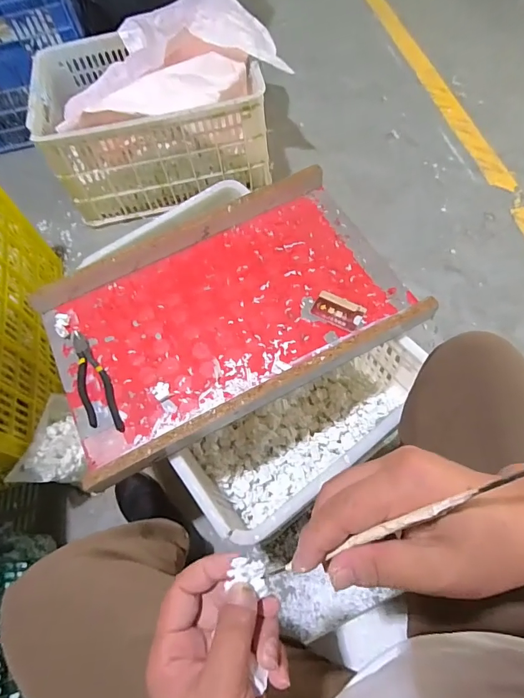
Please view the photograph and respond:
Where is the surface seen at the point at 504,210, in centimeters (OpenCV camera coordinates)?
(69.0, -39.6, 118.8)

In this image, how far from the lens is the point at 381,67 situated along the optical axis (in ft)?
4.941

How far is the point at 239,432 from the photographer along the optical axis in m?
0.838

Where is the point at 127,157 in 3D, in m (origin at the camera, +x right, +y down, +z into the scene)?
(-0.353, -0.504, 1.097)

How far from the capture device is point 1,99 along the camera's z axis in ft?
4.348

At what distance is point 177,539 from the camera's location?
0.708 metres

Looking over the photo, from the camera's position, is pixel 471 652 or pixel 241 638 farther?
pixel 471 652

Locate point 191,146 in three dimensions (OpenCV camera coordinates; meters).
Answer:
(-0.186, -0.536, 1.107)

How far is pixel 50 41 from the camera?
4.037ft

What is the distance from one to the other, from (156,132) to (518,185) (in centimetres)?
104.9

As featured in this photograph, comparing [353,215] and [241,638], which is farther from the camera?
[353,215]

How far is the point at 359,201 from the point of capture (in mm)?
1256

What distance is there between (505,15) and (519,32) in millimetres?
79

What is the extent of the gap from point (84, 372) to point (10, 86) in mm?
1153

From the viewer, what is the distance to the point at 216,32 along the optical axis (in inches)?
40.70

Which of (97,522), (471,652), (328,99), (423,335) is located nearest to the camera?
(471,652)

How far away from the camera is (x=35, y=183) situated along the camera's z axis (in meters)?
1.530

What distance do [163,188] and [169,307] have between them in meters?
0.607

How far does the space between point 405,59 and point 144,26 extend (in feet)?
2.988

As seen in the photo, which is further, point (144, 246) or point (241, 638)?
point (144, 246)

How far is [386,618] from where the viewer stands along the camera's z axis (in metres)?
0.491

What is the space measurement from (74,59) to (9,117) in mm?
334

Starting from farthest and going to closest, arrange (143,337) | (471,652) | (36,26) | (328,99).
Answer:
(328,99) > (36,26) > (143,337) > (471,652)
